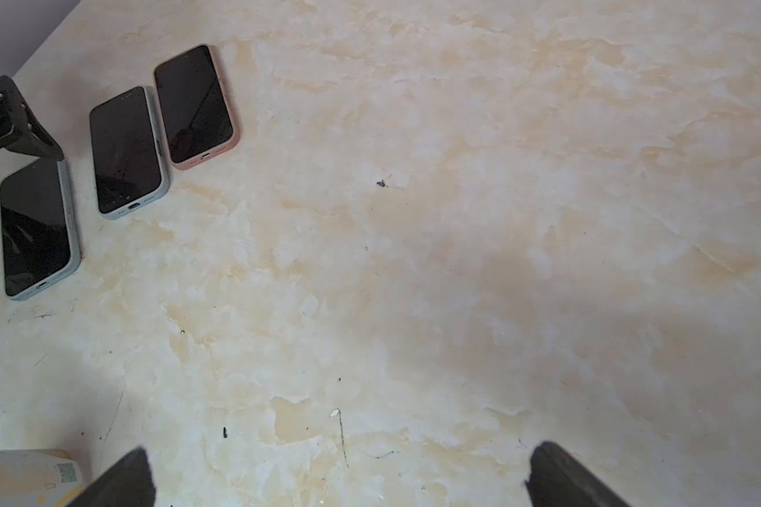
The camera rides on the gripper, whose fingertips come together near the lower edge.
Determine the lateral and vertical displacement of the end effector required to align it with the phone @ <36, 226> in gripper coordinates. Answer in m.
left 0.31 meters, down 0.07 meters
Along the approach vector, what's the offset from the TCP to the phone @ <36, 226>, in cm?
~30 centimeters
